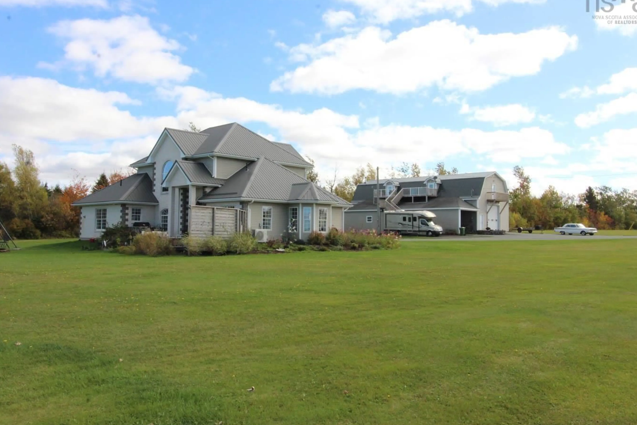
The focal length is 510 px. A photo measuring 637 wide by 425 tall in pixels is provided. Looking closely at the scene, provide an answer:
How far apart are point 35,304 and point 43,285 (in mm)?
3099

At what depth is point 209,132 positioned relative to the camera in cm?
4053

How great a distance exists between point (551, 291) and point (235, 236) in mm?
17241

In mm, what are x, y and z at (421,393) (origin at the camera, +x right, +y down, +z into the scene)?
(1154, 2017, 5682)

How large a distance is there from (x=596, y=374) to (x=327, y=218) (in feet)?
94.6

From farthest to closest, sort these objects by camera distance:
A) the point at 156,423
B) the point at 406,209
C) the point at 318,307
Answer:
1. the point at 406,209
2. the point at 318,307
3. the point at 156,423

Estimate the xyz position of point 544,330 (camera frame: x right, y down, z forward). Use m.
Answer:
(3.73, 1.96, 8.43)

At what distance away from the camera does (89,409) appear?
5.25m

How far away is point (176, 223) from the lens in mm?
34495

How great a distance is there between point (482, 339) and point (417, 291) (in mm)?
4797

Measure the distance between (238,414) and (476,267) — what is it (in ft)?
49.0

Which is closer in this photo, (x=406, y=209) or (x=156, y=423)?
(x=156, y=423)

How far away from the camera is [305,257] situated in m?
23.9

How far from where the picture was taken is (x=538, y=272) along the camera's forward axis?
17.0 meters

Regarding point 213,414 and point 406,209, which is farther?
point 406,209

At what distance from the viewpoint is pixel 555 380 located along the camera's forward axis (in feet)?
19.9

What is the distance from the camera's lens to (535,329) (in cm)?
850

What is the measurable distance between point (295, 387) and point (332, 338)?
2.16m

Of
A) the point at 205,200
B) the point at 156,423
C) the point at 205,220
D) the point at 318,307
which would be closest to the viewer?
the point at 156,423

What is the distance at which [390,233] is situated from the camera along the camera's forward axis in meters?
34.1

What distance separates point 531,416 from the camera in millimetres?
5125

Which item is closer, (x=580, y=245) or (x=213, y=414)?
(x=213, y=414)

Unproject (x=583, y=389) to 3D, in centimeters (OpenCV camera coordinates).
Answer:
(300, 200, 579)
